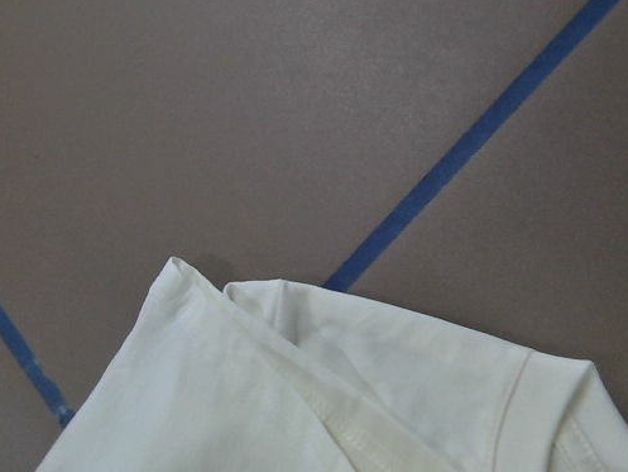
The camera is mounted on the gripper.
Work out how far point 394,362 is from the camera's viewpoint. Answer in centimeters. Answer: Close to 23.5 centimeters.
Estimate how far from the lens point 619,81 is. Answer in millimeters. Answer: About 241 millimeters.
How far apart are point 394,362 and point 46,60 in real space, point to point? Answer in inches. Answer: Just about 11.0 inches.
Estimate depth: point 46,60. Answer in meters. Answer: 0.365 meters.
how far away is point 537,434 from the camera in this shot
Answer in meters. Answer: The depth is 0.212 meters.
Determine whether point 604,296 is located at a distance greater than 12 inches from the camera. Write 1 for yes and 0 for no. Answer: 0
